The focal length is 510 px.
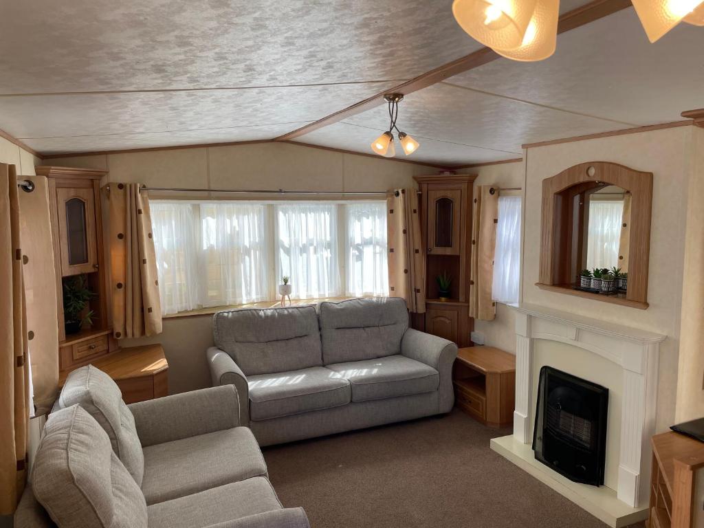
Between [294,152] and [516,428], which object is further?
[294,152]

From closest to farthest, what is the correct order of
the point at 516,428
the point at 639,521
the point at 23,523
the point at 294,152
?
1. the point at 23,523
2. the point at 639,521
3. the point at 516,428
4. the point at 294,152

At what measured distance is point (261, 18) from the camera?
5.29 feet

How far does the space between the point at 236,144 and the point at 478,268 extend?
2.57 meters

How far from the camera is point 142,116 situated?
2.96 meters

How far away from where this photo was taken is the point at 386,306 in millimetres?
5047

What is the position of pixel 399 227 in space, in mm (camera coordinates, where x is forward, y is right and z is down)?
(5273, 486, -380)

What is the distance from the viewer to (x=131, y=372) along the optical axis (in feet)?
12.4

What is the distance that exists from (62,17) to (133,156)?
3.23 meters

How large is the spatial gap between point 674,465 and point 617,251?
1.35 metres

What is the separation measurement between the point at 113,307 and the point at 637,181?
3.97m

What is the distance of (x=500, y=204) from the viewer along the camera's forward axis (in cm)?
480

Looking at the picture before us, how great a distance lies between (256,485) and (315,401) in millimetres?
1499

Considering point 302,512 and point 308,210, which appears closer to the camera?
point 302,512

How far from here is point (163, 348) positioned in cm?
464

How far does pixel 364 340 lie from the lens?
15.9 feet

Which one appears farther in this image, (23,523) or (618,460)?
(618,460)

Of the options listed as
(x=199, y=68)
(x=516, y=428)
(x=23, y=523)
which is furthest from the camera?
(x=516, y=428)

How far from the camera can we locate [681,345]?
2793mm

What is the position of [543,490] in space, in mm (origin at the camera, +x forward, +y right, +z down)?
(3322, 1245, 1473)

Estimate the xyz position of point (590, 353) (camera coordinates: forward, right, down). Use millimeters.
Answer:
(3316, 1551, 582)

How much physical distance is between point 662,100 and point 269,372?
3.42m

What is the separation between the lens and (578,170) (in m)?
3.34
